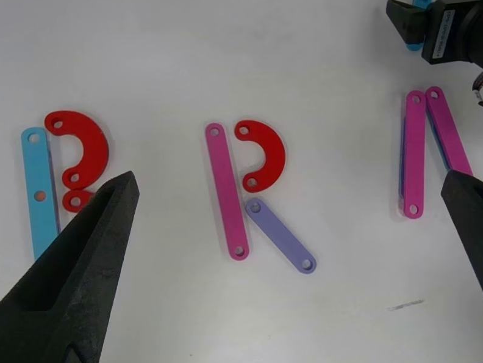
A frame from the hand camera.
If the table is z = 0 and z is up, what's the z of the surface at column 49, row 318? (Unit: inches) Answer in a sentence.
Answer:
The surface at column 49, row 318 is 11.1 inches above the table.
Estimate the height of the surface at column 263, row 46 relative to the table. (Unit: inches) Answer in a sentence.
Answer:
Relative to the table, the height of the surface at column 263, row 46 is 0.0 inches.
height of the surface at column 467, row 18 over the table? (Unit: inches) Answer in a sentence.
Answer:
Relative to the table, the height of the surface at column 467, row 18 is 3.9 inches.
